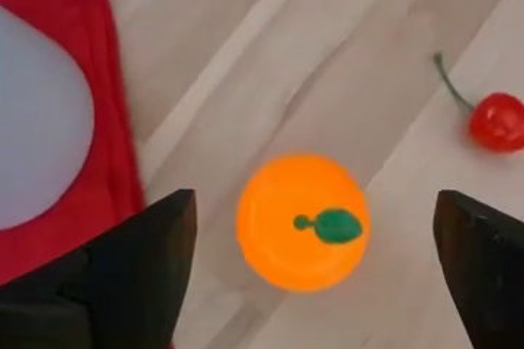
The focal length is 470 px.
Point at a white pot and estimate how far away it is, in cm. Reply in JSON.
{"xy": [2, 177], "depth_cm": 16.3}
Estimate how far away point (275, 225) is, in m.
0.166
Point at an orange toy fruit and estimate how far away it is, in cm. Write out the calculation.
Pixel: (301, 216)
Edge pixels: (303, 155), (303, 291)
Size in pixels = 291 - 155 = 136 px
True size ~ 4.9 cm
Depth = focal length * true size / size in pixels = 470 * 4.9 / 136 = 16.9 cm
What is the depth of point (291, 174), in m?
0.173
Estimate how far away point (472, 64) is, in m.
0.216
